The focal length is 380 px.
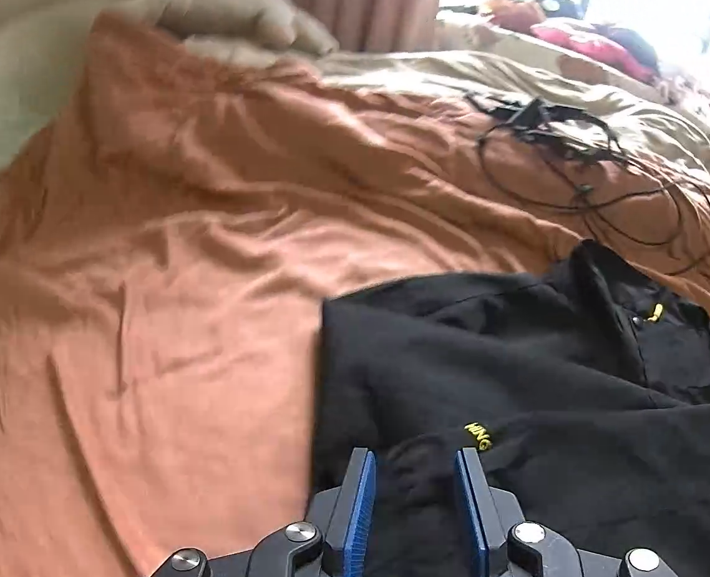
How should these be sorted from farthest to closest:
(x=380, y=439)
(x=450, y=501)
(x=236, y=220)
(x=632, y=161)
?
(x=632, y=161) > (x=236, y=220) > (x=380, y=439) > (x=450, y=501)

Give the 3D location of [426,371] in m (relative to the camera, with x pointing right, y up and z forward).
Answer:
(0.045, -0.053, 0.236)

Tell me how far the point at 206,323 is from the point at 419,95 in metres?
0.434

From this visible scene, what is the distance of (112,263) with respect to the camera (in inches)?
13.49

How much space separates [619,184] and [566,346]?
0.303 metres

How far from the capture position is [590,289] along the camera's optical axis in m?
0.287

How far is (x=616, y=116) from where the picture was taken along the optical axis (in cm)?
66.2

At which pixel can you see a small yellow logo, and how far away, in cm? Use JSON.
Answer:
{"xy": [478, 435], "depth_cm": 19.9}

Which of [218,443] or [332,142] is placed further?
[332,142]

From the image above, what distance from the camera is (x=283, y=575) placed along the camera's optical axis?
56 millimetres

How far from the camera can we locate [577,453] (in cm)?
19.6

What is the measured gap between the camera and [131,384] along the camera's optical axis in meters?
0.246

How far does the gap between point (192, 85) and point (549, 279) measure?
0.554m

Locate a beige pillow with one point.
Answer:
(234, 12)

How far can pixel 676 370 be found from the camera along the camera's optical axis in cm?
25.6

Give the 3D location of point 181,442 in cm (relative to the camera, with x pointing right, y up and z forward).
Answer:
(-11.6, -9.3, 21.7)

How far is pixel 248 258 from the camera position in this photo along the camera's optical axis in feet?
1.140

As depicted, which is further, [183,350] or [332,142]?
[332,142]

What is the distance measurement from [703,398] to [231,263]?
457 mm

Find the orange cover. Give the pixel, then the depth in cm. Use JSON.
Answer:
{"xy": [158, 276], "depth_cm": 33.0}

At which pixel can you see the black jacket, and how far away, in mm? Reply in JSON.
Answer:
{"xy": [583, 425], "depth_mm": 212}
